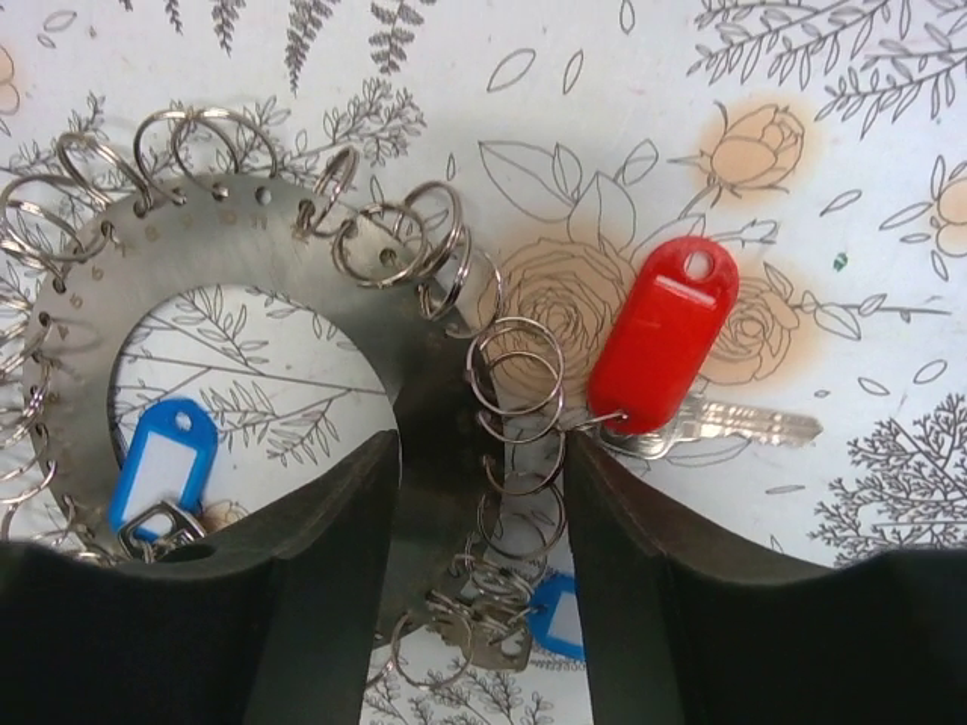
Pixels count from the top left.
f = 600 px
How far must you still advance to be level with the blue tag at x=173, y=449, in inches?
Answer: 0.3 inches
Robot, how far forward along the tool axis is the red key at x=680, y=302 from your fingertips, in inches?
Answer: 0.6 inches
In this image, how far are the gripper's fingertips from the silver key at x=700, y=419, in inches?
Answer: 2.2 inches
Would lining up on the blue tag at x=173, y=449 mean heading right? (Y/N)
Answer: N
Compute the lateral displacement of the red key at x=680, y=302 from the center of the fingertips. (in inches)
Answer: right: 1.8 inches
